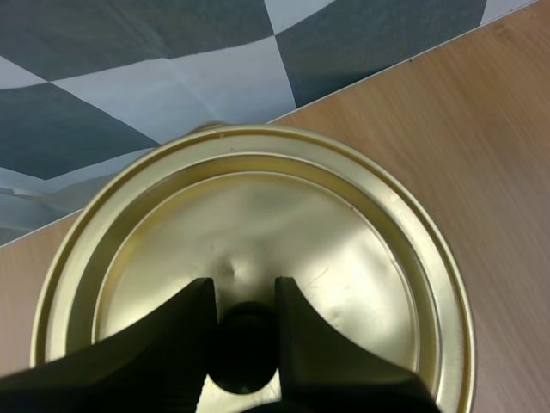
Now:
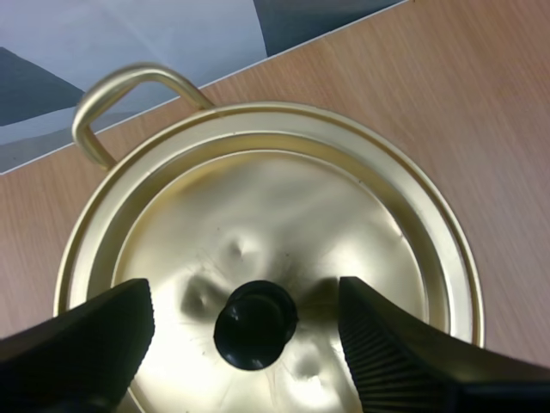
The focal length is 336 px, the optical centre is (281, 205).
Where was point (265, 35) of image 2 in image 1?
[294, 92]
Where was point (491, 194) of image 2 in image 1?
[483, 211]
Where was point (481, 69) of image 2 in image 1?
[469, 111]
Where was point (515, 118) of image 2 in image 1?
[499, 149]
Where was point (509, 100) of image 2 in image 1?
[493, 135]
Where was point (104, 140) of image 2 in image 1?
hidden
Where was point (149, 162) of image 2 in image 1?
moved
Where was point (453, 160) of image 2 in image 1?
[449, 185]
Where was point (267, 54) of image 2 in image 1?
[296, 106]
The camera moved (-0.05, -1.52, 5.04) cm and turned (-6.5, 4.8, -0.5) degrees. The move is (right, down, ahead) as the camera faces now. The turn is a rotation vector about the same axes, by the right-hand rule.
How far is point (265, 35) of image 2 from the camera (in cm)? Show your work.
Match in image 1: (294, 92)
Lens distortion: small
Corrected for the turn = (294, 92) rotated by (6.5, -4.8, 0.5) degrees = (267, 48)
Disparity in y = 48 - 35 = 13 px
Pixels from centre = 48 - 205 = -157 px
Depth = (focal length * move down - pixels from centre * move ahead) / disparity = (336 * (-1.52) - (-157) * 5.04) / 13 = (-510.72 - (-791.28)) / 13 = 280.56 / 13 = 21.6 cm
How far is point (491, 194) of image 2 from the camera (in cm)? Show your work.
Match in image 1: (483, 211)
Lens distortion: small
Corrected for the turn = (483, 211) rotated by (6.5, -4.8, 0.5) degrees = (447, 175)
Disparity in x = 447 - 491 = -44 px
Pixels from centre = 447 - 281 = 166 px
Depth = (focal length * move right - pixels from centre * move ahead) / disparity = (336 * (-0.05) - 166 * 5.04) / (-44) = (-16.8 - 836.64) / (-44) = -853.44 / (-44) = 19.4 cm
